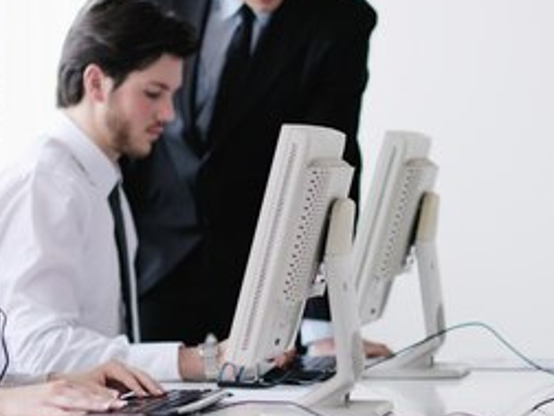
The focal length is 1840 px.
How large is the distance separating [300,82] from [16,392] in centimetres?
180

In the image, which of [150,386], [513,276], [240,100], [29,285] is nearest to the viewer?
[150,386]

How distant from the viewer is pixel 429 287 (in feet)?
11.4

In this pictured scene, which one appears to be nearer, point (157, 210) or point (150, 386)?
point (150, 386)

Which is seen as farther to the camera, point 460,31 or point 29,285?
point 460,31

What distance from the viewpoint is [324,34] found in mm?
4134

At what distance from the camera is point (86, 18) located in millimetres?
3443

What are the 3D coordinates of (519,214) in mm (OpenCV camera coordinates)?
(752, 20, 5699)

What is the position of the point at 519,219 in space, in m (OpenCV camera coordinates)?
(0.75, 0.03, 5.70)

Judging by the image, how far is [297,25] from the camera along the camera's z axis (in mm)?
4149

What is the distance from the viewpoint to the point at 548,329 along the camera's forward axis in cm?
569

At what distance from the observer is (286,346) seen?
2.69 metres

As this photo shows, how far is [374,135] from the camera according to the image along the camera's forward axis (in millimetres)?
5868

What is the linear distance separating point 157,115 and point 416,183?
50 centimetres

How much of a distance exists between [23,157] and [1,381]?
54cm

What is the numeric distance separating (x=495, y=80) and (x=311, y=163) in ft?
10.4

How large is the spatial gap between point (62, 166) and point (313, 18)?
1075mm

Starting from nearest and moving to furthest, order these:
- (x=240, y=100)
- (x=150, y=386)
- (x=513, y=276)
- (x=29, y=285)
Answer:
(x=150, y=386)
(x=29, y=285)
(x=240, y=100)
(x=513, y=276)

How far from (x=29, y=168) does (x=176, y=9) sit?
43.8 inches

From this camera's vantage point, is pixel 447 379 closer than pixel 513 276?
Yes

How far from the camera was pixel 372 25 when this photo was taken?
13.9 ft

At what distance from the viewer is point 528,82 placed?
18.6ft

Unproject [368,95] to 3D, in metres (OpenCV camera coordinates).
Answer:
(0.29, -0.36, 5.87)
